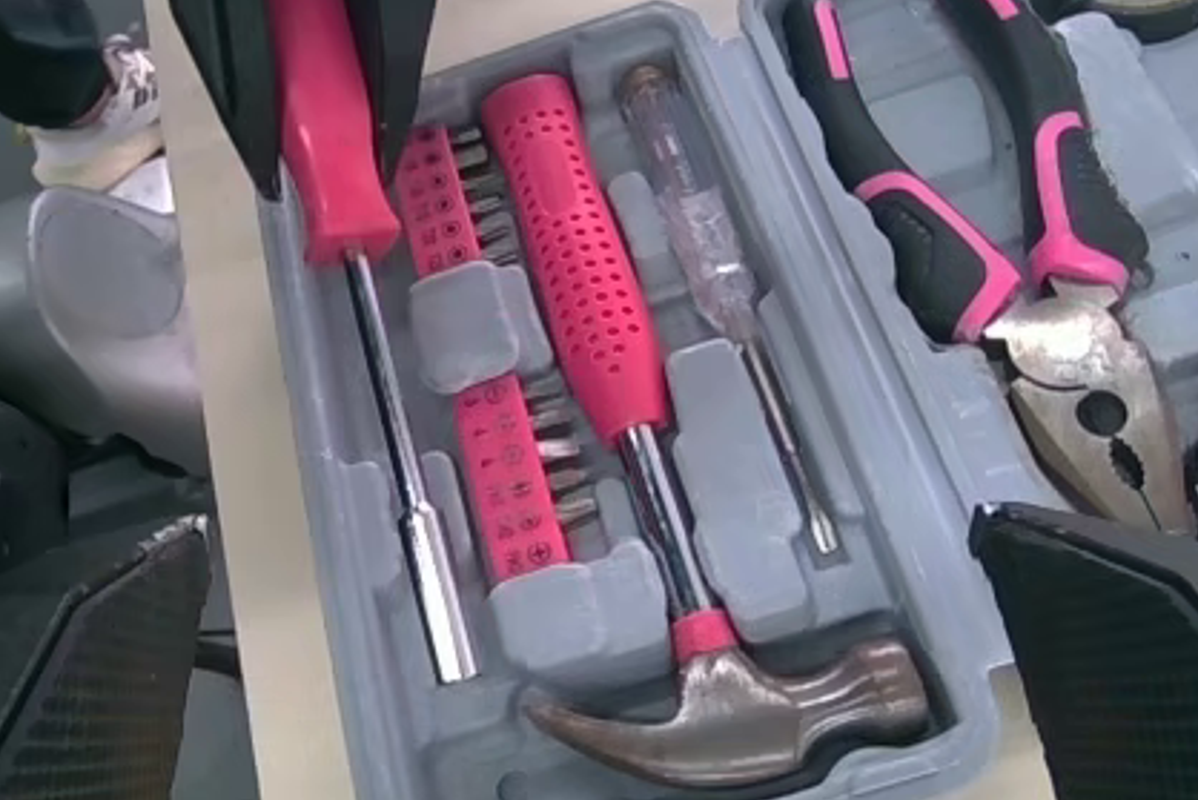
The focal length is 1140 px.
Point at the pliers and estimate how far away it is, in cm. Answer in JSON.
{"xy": [1084, 388], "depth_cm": 22.2}
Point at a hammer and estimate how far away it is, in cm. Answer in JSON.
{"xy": [746, 729], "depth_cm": 21.4}
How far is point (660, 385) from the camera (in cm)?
24.8
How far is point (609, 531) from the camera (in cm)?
24.0
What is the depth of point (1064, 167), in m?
0.24
